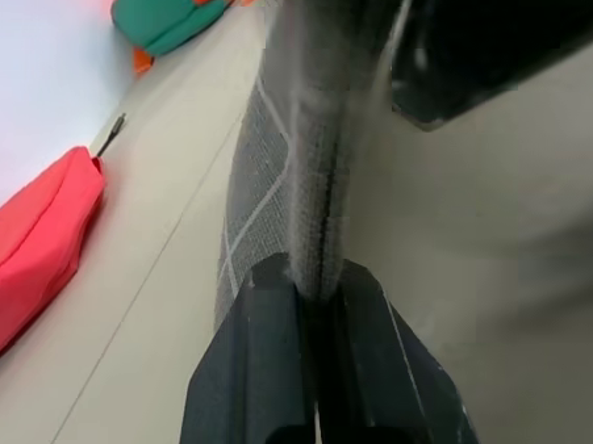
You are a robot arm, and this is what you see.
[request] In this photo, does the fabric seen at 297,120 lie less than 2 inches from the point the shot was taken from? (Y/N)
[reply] N
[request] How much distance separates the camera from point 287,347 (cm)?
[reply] Around 6.4 centimeters
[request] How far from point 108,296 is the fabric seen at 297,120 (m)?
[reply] Around 0.264 meters
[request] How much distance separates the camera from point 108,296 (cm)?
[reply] Around 29.6 centimeters
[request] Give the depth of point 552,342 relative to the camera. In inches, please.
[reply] Around 3.9 inches
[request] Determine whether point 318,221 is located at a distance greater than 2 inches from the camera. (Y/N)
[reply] Y
